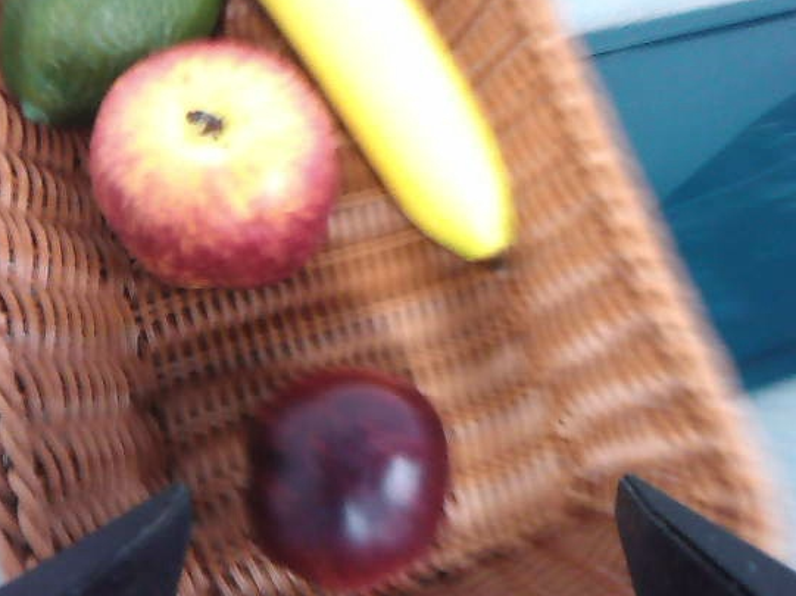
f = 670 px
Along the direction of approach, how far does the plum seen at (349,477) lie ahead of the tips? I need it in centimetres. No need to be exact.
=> 4 centimetres
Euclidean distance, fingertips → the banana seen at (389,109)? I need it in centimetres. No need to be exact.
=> 14 centimetres
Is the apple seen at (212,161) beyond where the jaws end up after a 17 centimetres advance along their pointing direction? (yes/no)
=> no
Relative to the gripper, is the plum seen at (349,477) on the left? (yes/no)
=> yes
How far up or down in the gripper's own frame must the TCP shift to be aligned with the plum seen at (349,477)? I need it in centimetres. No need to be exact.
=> 2 centimetres down
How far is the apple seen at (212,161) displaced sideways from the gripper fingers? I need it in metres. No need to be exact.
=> 0.05 metres to the left
